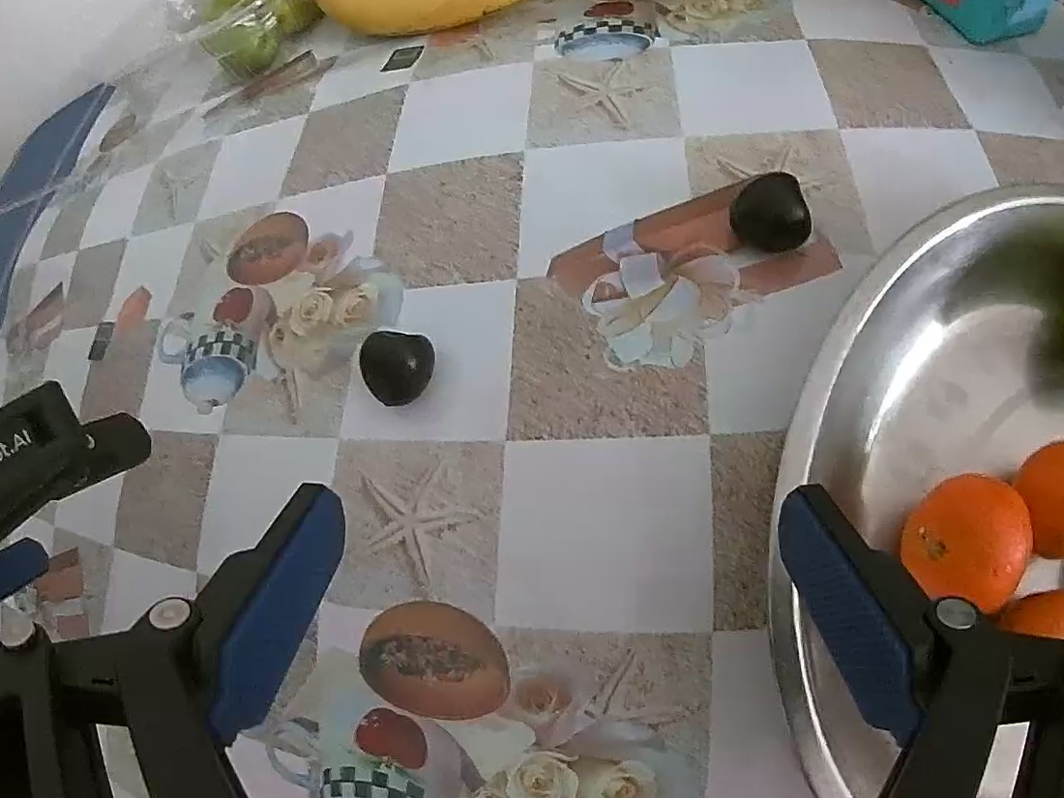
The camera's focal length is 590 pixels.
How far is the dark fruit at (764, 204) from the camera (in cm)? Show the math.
Actual size ≈ 2.7 cm
Endpoints: (755, 177), (782, 252)
Size in pixels = √((782 - 755)² + (252 - 177)²) = 80 px
Depth = focal length × actual size / size in pixels = 590 × 2.7 / 80 = 19.9 cm
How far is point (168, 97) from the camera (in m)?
0.385
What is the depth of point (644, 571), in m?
0.167
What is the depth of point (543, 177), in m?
0.238
